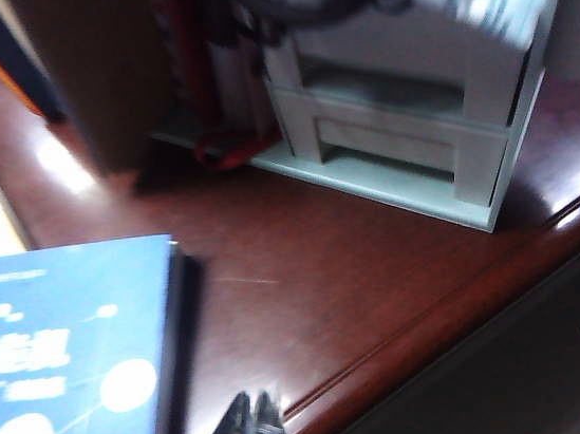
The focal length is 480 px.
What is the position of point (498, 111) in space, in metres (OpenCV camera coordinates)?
(0.085, -0.043, 0.196)

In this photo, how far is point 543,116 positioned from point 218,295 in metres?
0.216

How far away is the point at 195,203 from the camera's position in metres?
0.305

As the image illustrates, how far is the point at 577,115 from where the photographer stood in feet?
0.917

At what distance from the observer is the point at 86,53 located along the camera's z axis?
0.784ft

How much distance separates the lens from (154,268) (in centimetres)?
25.7

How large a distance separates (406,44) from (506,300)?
136mm

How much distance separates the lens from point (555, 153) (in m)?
0.269

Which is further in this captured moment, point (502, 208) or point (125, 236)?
point (125, 236)

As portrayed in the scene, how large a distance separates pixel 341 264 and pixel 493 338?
9.2 centimetres

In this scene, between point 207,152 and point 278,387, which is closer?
point 278,387

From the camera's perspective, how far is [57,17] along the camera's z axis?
0.701 ft

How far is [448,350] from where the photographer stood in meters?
0.238

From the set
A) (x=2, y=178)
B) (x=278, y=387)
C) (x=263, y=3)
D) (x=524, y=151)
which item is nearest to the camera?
(x=263, y=3)

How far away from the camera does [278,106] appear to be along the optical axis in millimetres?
260

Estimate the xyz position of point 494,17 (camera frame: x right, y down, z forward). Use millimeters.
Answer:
(60, -58, 141)

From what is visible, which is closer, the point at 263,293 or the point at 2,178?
the point at 263,293

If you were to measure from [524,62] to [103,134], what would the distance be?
223 mm

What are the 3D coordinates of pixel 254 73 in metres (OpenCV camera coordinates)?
(-0.020, -0.079, 0.264)

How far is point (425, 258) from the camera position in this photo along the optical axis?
253mm

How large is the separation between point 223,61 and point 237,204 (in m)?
0.084

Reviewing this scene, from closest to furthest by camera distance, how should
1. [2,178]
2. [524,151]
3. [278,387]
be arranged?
[278,387]
[524,151]
[2,178]

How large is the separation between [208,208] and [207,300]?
62 millimetres
